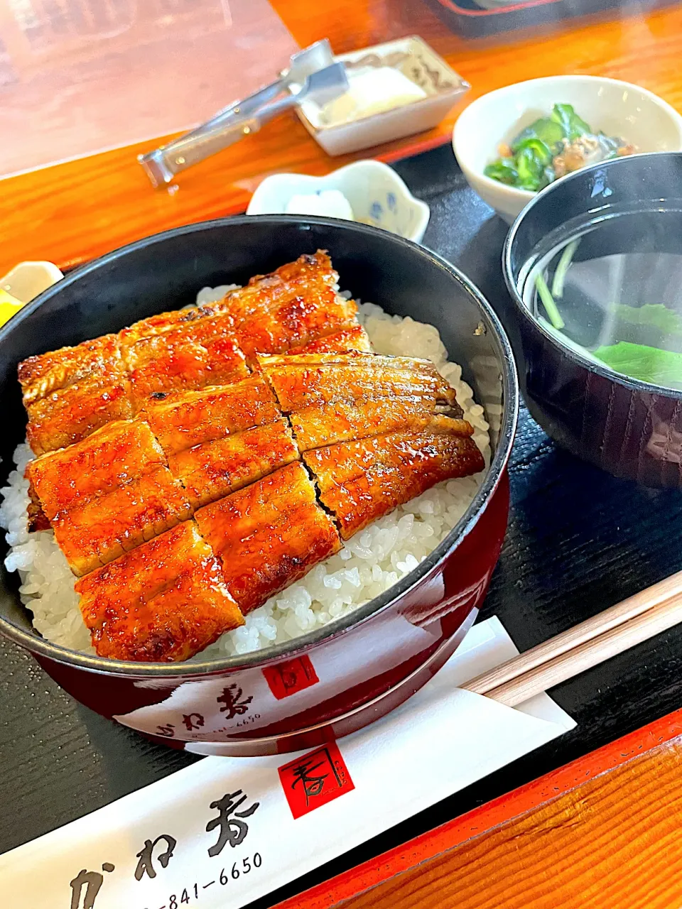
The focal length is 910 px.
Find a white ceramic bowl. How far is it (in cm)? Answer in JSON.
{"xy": [359, 192], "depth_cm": 36.5}
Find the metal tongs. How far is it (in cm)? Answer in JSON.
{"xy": [252, 113], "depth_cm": 41.0}
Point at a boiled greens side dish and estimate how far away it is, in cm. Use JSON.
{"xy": [553, 151], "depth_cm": 36.2}
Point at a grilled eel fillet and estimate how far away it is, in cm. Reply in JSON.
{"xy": [242, 492], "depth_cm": 23.9}
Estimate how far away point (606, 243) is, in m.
0.293
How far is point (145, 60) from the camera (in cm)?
51.2
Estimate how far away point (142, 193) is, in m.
0.404
